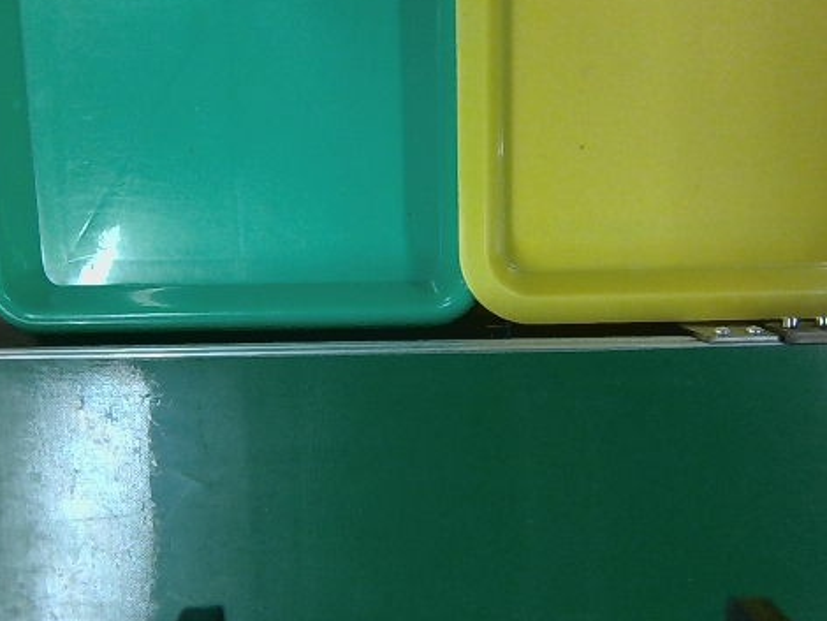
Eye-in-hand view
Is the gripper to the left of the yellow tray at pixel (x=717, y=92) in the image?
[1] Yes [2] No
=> 1
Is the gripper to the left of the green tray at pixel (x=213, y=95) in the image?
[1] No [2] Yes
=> 1
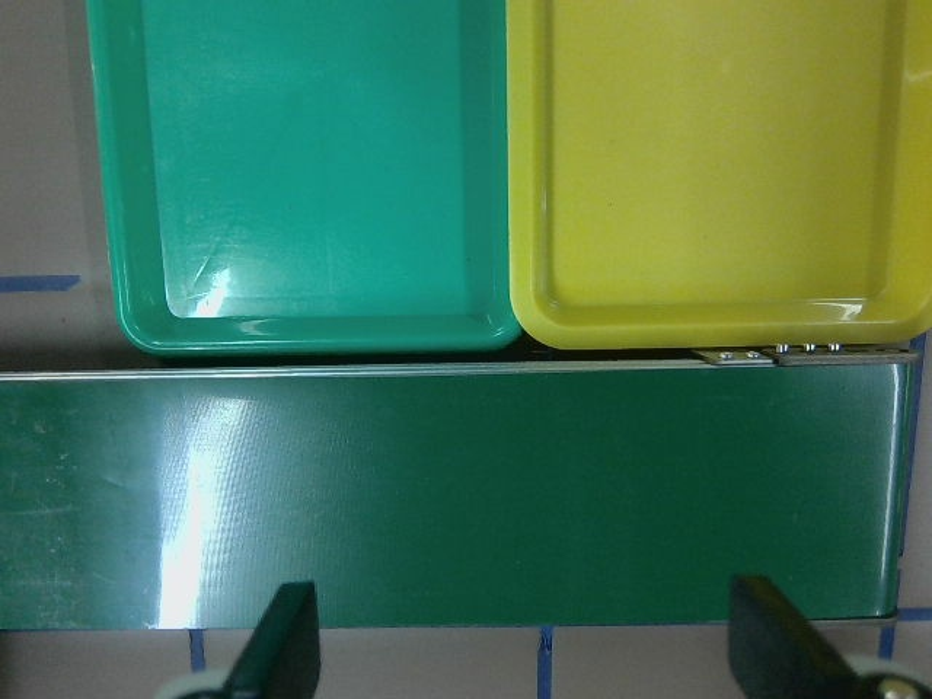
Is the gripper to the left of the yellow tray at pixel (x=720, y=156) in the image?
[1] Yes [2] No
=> 1
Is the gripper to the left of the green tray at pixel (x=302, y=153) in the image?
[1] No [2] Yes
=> 1
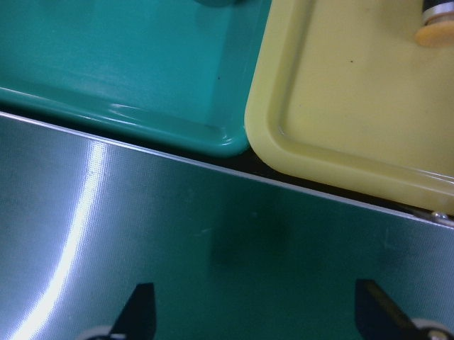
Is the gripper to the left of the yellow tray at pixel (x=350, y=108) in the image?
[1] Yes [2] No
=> 1
